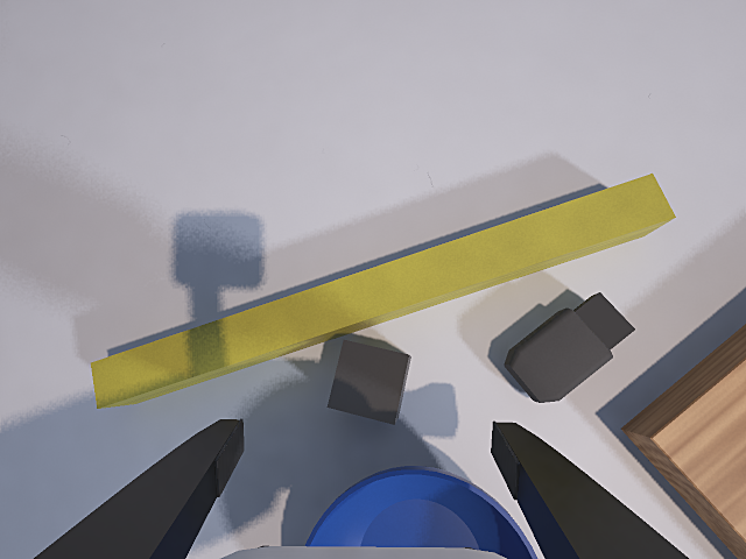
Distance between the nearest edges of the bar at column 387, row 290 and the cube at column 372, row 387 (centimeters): 0.5 cm
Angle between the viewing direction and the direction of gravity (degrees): 14 degrees
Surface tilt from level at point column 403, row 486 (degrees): 44 degrees
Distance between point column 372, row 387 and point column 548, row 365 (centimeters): 7.0 cm
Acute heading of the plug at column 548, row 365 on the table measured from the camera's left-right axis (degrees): 37 degrees
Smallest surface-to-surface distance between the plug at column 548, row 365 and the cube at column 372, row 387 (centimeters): 4.0 cm
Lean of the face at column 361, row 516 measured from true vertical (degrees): 50 degrees
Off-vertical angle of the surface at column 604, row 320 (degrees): 90 degrees
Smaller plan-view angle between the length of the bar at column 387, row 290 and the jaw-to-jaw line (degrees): 18 degrees
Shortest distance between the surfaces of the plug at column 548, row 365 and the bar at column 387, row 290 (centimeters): 1.8 cm
